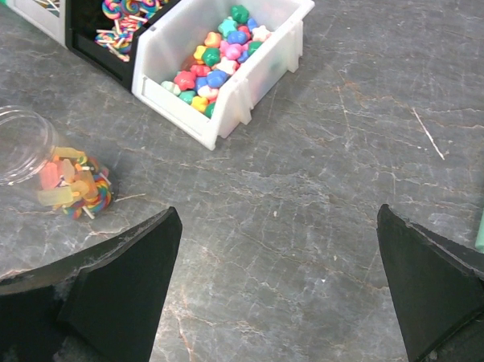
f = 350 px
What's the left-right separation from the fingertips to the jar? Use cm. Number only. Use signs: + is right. -20.2
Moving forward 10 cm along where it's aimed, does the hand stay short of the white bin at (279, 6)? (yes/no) yes
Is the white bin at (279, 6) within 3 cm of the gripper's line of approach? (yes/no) no
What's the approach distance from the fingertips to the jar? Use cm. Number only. 9.9
